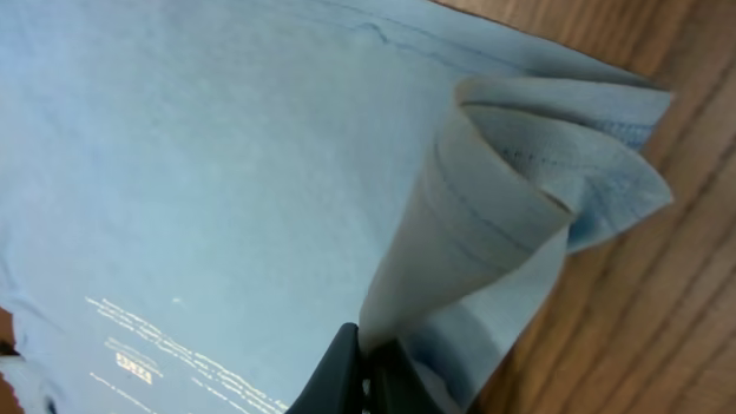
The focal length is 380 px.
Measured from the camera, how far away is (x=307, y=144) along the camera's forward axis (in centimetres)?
15.8

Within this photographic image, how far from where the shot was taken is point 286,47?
0.472 feet

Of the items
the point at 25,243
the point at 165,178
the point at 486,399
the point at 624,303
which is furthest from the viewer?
the point at 25,243

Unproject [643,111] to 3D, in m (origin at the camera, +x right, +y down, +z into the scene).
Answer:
(0.078, -0.027, 0.108)

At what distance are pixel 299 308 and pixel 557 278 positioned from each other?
0.128 m

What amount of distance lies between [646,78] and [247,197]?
0.528 feet

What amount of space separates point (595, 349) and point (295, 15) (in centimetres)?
16.9

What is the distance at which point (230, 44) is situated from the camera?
153 millimetres

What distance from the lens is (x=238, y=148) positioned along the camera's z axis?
17.4 centimetres

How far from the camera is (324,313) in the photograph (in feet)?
0.651

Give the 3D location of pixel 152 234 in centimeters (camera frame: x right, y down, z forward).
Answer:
(-13.1, 1.6, 23.1)

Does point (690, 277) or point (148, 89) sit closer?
point (690, 277)

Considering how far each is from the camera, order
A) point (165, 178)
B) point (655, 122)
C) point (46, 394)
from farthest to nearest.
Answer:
1. point (46, 394)
2. point (165, 178)
3. point (655, 122)

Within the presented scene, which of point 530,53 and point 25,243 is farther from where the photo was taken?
point 25,243

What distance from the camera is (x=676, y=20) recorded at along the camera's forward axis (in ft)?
0.322

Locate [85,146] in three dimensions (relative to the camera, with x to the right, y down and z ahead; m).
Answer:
(-0.165, -0.035, 0.220)

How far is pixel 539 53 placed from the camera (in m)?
0.111

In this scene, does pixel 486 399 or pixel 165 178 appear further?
pixel 165 178

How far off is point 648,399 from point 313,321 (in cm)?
15.0

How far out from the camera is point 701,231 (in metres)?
0.116

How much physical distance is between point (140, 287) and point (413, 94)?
0.237 m

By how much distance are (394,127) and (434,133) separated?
0.016 meters

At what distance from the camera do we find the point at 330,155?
0.511 feet
